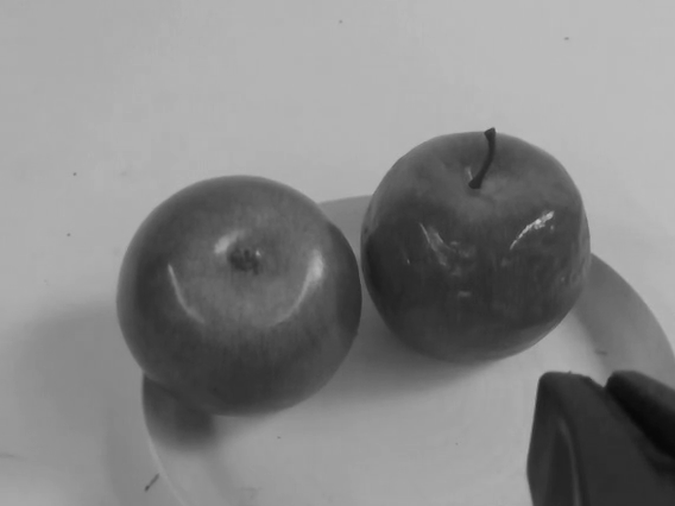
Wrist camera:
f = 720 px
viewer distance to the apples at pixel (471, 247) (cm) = 18.2
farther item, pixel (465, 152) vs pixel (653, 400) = pixel (465, 152)
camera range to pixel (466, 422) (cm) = 21.5
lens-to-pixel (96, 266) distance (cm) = 25.5
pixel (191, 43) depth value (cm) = 34.7
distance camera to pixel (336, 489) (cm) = 20.2
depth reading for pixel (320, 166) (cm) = 28.8
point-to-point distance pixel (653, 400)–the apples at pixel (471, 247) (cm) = 8.6
